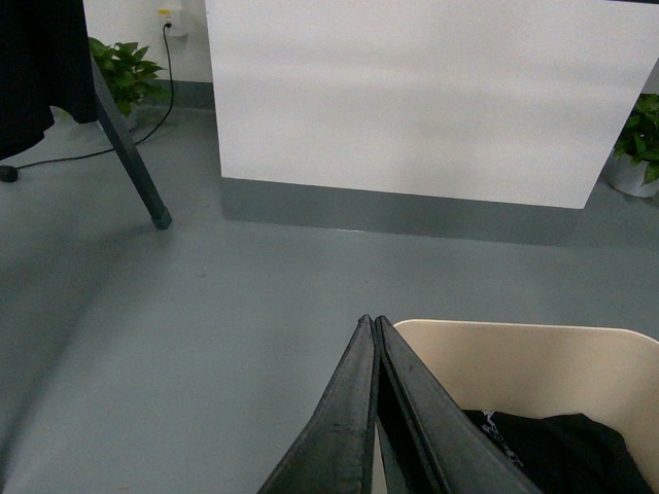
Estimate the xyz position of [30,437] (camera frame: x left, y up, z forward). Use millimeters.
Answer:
(429, -266, 586)

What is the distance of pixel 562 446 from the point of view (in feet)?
1.728

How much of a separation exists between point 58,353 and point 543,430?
777mm

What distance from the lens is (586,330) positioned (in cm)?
47.9

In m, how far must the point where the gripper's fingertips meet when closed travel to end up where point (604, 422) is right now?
0.605

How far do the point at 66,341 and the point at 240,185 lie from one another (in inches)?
19.83

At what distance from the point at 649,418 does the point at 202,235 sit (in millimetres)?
918

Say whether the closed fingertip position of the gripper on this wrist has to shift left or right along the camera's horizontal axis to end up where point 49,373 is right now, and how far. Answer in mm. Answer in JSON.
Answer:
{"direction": "left", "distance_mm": 473}

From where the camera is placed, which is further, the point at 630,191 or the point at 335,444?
the point at 630,191

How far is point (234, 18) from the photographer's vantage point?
0.789 m

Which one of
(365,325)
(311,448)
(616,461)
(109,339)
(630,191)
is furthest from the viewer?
(630,191)

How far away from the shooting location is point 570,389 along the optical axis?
54.4 cm

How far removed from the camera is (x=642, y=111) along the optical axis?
1.131 metres

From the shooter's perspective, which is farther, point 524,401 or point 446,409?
point 524,401

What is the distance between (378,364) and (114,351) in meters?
0.762

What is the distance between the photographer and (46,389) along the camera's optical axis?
0.650 m

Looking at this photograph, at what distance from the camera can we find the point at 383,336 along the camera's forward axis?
3.49 inches

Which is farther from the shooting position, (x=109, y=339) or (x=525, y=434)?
(x=109, y=339)

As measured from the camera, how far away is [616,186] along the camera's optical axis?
1304 millimetres

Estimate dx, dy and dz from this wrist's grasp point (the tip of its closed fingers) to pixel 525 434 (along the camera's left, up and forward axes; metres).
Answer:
(-0.252, -0.224, 0.441)

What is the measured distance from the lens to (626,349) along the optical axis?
485 mm

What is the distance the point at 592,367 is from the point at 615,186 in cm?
105.6

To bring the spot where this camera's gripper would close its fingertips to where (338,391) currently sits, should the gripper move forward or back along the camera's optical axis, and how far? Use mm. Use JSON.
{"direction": "back", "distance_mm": 30}

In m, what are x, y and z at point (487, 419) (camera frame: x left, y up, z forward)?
(-0.219, -0.229, 0.562)

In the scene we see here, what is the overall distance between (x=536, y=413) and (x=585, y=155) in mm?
589

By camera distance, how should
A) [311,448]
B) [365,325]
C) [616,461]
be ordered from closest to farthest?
[311,448], [365,325], [616,461]

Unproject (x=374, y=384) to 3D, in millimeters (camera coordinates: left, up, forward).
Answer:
(-8, -24, 75)
